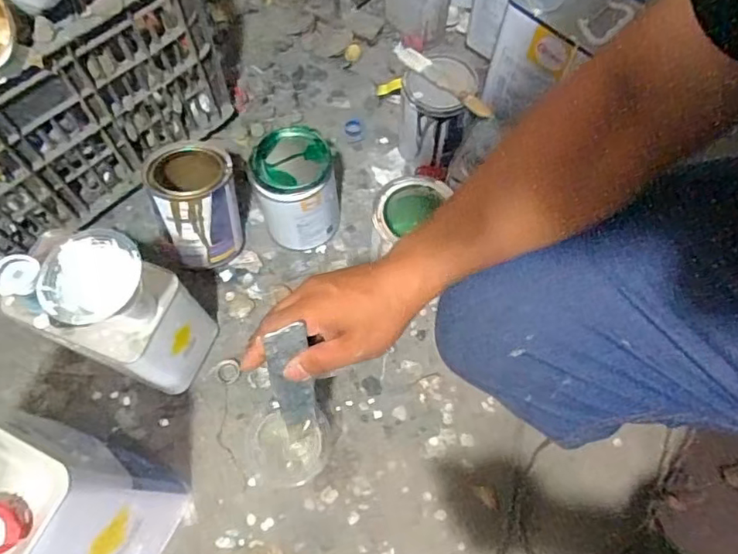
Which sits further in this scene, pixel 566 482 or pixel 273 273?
pixel 273 273

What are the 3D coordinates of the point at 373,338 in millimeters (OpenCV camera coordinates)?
(3, 45, 418)

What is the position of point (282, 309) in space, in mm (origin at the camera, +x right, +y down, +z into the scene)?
(-63, 24, 416)

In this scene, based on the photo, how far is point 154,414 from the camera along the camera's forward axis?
0.714 metres

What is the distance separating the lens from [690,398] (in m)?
0.426

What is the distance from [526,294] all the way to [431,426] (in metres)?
0.308

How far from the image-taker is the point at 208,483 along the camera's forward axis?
0.684 meters

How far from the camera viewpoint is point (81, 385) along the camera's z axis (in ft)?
2.392

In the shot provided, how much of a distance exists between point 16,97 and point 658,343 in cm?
66.8

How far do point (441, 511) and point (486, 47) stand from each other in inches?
29.23

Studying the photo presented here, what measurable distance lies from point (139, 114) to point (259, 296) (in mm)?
293

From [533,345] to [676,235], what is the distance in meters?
0.132

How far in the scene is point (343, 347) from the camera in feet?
1.382

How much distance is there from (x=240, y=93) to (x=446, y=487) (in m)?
0.686

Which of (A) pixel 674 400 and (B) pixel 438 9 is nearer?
(A) pixel 674 400

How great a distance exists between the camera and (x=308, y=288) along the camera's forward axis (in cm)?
42.0

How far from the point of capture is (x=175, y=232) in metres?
0.713

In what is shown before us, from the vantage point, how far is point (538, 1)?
2.144ft

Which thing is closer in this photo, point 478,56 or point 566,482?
point 566,482

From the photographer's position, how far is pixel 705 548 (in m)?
0.650

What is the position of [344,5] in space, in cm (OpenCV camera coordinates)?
(-4.3, -48.4, 100.9)

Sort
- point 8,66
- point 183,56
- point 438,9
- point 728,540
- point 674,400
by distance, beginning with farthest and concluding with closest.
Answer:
point 438,9 → point 183,56 → point 728,540 → point 8,66 → point 674,400

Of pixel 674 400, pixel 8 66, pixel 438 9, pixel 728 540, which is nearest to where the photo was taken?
pixel 674 400
